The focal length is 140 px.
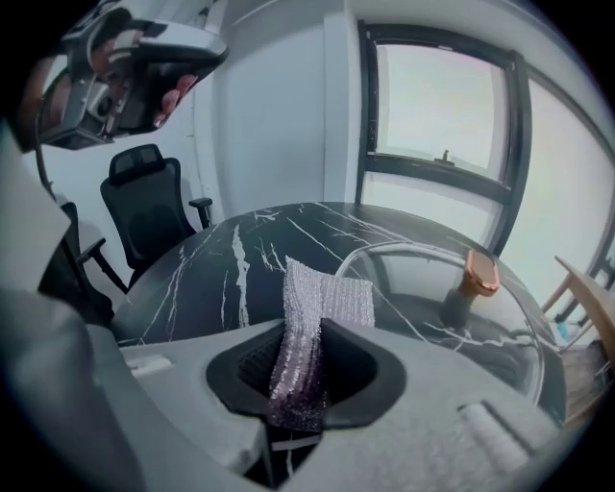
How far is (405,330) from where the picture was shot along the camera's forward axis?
0.12 metres

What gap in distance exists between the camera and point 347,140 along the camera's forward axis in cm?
45.5

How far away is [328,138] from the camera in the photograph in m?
0.48

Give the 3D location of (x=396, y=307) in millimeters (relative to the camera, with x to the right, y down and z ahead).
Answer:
(98, 70, 141)

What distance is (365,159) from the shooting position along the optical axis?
671 mm

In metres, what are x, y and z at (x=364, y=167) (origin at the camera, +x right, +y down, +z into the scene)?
(0.296, -0.418, 0.689)

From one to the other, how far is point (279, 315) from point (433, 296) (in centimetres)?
19.3

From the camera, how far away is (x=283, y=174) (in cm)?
64.4

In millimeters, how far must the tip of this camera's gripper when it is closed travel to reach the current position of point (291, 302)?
13

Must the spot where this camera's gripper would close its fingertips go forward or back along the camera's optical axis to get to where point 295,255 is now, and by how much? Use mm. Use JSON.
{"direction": "forward", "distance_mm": 133}

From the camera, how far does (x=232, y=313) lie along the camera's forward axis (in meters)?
0.14

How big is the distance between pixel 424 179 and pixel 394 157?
0.20 m

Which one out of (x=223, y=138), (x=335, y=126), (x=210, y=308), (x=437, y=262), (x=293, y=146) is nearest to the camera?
(x=210, y=308)

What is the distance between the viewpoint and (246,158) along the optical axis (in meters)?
0.69

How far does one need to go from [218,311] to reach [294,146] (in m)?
0.66

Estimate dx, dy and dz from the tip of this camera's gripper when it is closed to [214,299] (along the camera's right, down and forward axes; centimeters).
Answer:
(-11.1, 1.4, 4.9)

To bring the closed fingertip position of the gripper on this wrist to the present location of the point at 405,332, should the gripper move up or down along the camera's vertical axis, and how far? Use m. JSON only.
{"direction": "down", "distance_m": 0.033}

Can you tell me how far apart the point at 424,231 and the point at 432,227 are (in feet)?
0.23

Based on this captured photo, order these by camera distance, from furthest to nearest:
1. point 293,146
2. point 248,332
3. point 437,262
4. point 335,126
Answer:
point 293,146, point 335,126, point 437,262, point 248,332

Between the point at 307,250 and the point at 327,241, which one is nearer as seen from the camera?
the point at 307,250

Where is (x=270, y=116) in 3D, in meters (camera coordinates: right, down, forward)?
(-0.179, -0.600, 0.526)

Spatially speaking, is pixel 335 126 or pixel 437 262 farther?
pixel 335 126

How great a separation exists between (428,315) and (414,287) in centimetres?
4.5

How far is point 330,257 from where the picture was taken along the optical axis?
233 mm

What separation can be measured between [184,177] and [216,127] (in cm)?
38.1

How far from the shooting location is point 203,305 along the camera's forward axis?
146mm

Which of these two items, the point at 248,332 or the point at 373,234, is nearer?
the point at 248,332
